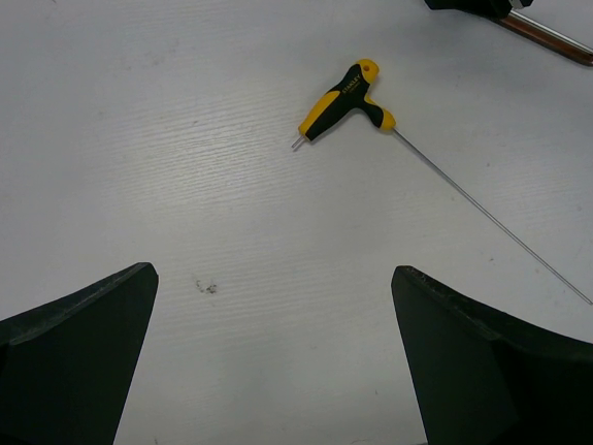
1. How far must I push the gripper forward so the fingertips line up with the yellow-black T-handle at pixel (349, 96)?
Roughly 18.4 centimetres ahead of the tips.
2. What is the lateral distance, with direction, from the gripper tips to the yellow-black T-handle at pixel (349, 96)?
4.9 centimetres right to line up with the yellow-black T-handle at pixel (349, 96).
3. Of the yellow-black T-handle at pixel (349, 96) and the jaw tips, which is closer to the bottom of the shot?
The jaw tips are nearer the bottom of the shot than the yellow-black T-handle at pixel (349, 96).
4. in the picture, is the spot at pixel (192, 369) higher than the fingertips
No.
